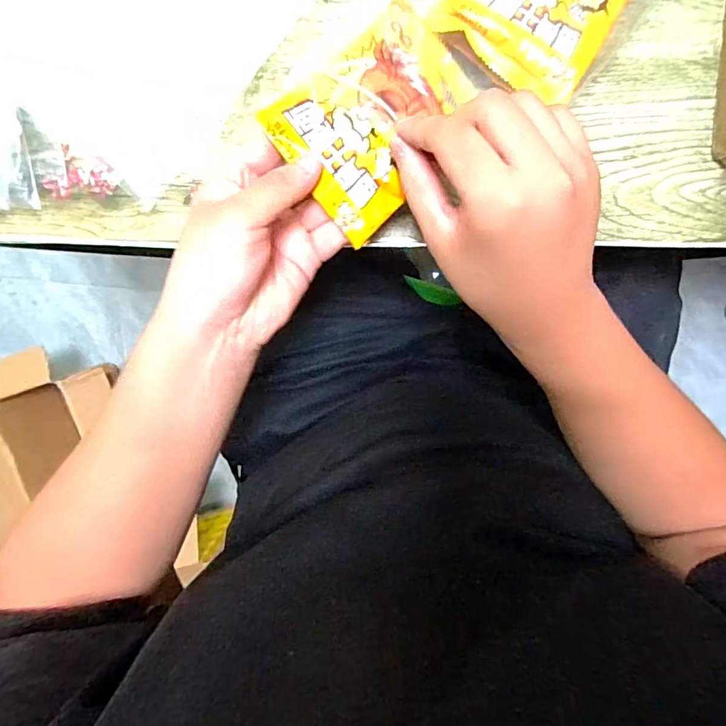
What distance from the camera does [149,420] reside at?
28.4cm

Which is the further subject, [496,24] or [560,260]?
[496,24]

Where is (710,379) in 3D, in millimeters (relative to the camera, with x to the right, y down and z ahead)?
(789, 33, 1033)

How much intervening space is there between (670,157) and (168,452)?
368mm

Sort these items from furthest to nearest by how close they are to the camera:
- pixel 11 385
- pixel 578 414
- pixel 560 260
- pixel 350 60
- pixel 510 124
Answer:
pixel 11 385, pixel 578 414, pixel 350 60, pixel 560 260, pixel 510 124

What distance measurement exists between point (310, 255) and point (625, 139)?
0.22 meters

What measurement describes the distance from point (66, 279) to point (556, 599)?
118.2 centimetres

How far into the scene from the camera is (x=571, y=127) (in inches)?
8.39

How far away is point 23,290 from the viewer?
3.659 feet

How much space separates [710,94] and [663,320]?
23.9 centimetres

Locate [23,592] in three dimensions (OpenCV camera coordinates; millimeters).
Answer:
(-199, 133, 305)

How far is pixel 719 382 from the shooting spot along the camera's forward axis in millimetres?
1033

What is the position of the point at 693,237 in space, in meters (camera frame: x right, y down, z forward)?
(0.220, -0.084, 0.295)

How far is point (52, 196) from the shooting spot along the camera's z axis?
1.094 ft

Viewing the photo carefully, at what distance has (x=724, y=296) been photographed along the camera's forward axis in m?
0.97

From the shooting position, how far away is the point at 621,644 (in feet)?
0.88

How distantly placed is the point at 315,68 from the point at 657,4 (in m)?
0.22

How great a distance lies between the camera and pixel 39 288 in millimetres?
1102

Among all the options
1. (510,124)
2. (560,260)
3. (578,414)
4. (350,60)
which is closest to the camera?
(510,124)

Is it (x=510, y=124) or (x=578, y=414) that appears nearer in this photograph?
(x=510, y=124)

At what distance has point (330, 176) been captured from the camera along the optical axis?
0.26 metres

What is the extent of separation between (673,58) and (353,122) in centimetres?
21.3

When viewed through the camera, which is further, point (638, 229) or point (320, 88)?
point (638, 229)
